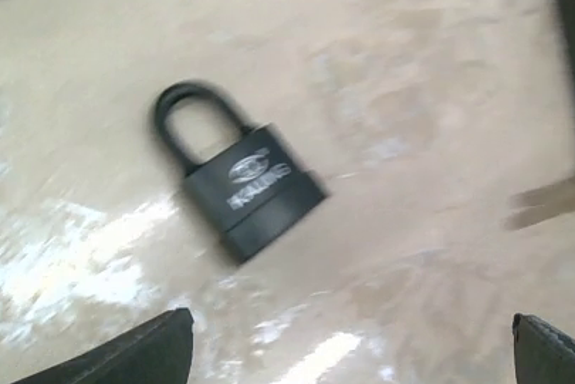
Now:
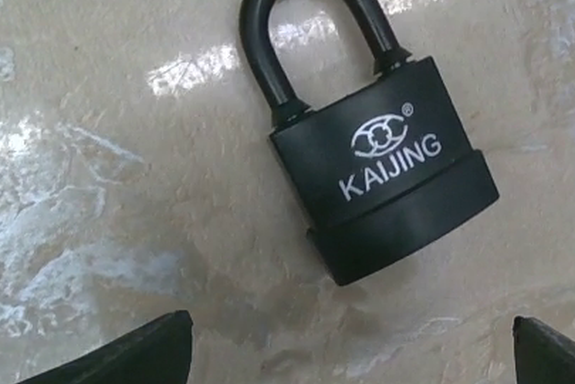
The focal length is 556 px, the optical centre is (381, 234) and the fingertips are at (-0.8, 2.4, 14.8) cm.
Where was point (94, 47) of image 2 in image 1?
[62, 151]
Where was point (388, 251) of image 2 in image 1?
[268, 233]
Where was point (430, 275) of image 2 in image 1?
[303, 262]
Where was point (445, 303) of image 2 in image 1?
[318, 281]
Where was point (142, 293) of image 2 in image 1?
[111, 304]
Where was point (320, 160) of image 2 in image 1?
[216, 187]
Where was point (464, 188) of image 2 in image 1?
[308, 190]
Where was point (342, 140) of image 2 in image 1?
[228, 173]
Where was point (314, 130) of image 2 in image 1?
[207, 172]
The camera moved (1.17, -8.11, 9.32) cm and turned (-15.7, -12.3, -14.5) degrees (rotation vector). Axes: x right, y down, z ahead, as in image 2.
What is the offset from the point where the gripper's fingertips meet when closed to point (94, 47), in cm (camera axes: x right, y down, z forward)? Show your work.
Match in image 1: (62, 151)
Lens distortion: small
Corrected for the turn = (62, 151) rotated by (15.7, 12.3, 14.5) degrees = (231, -65)
Parallax in x = 231 − 94 = 137 px
Pixels from centre = 231 − 381 = -150 px
Depth = (focal length × move right − pixels from centre × move ahead) / parallax = (556 × 1.17 − (-150) × 9.32) / 137 = (650.52 − (-1398)) / 137 = 2048.52 / 137 = 15.0 cm
Right of the camera = (x − centre x) × depth / focal length = (94 − 381) × 15.0 / 556 = -7.7 cm
Down from the camera = (y − centre y) × depth / focal length = (47 − 234) × 15.0 / 556 = -5.0 cm
From the fingertips = (right, down, depth) − fingertips = (-7.7, -5.0, 15.0) − (-0.8, 2.4, 14.8) = (-6.9, -7.4, 0.2) cm
Between the fingers? no
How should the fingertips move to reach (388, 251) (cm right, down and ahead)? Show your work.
Match in image 1: (268, 233)
Lens distortion: small
Corrected for the turn = (268, 233) rotated by (15.7, 12.3, 14.5) degrees = (410, 65)
Parallax in y = 65 − 251 = -186 px
Pixels from centre = 65 − 234 = -169 px
Depth = (focal length × move down − pixels from centre × move ahead) / parallax = (556 × (-8.11) − (-169) × 9.32) / (-186) = (-4509.16 − (-1575.08)) / (-186) = -2934.08 / (-186) = 15.8 cm
Right of the camera = (x − centre x) × depth / focal length = (388 − 381) × 15.8 / 556 = 0.2 cm
Down from the camera = (y − centre y) × depth / focal length = (251 − 234) × 15.8 / 556 = 0.5 cm
From the fingertips = (right, down, depth) − fingertips = (0.2, 0.5, 15.8) − (-0.8, 2.4, 14.8) = (1.0, -1.9, 1.0) cm
Between the fingers? no
